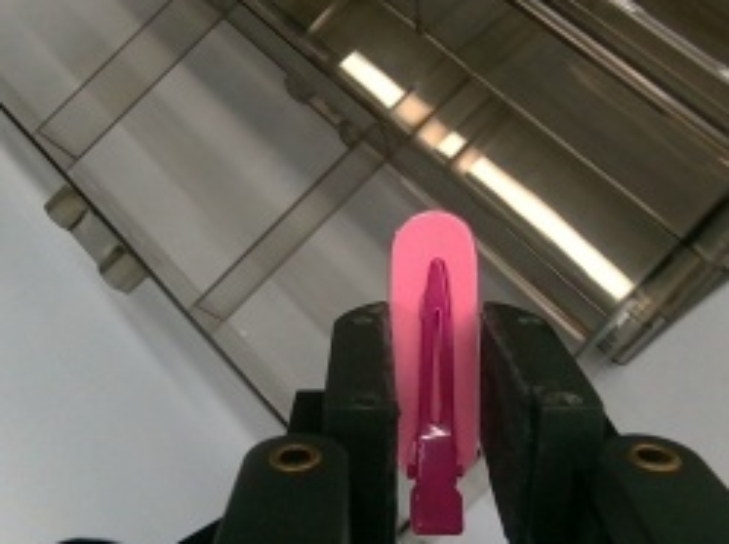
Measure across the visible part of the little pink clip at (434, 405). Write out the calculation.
Real size ≈ 4.7 cm
Edges: (434, 212), (434, 533)
Apparent size = 533 − 212 = 321 px
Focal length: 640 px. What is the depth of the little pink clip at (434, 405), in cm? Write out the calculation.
Depth = focal length × real size / apparent size = 640 × 4.7 / 321 = 9.4 cm
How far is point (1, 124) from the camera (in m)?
0.232
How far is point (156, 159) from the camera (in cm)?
22.1
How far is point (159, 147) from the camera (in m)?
0.222
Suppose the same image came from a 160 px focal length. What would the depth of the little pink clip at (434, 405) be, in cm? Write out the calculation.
Depth = focal length × real size / apparent size = 160 × 4.7 / 321 = 2.3 cm
